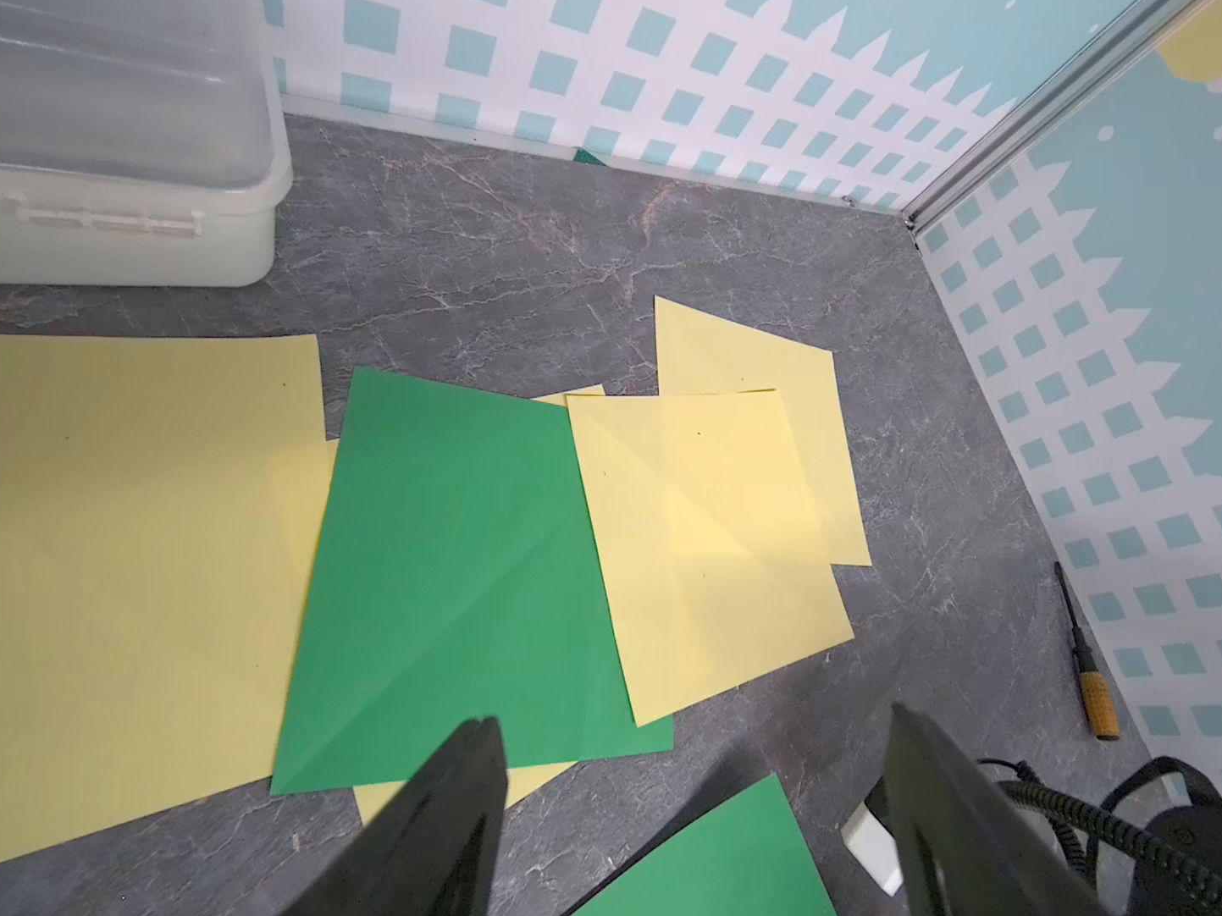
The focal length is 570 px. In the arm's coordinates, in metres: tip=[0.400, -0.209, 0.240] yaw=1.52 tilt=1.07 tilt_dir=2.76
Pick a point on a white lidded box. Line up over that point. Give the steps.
White lidded box: pixel (60, 118)
Where the gripper would land: (443, 769)
Offset right in the image: about -0.176 m
Offset up in the image: about 0.176 m
Image right, in the arm's axes = (cos(yaw), sin(yaw)) = (cos(1.52), sin(1.52)) = (0.051, 0.999)
Image up, in the arm's axes = (-sin(yaw), cos(yaw)) = (-0.999, 0.051)
Move = offset right * image right + offset up * image up = -0.176 * (0.051, 0.999) + 0.176 * (-0.999, 0.051) = (-0.185, -0.167) m
Goal = tip + move = (0.400, -0.209) + (-0.185, -0.167) = (0.215, -0.376) m
Length of the move = sqrt((-0.185)^2 + (-0.167)^2) = 0.249 m
Lined up already (within 0.02 m)? 0.249 >= 0.02, so no
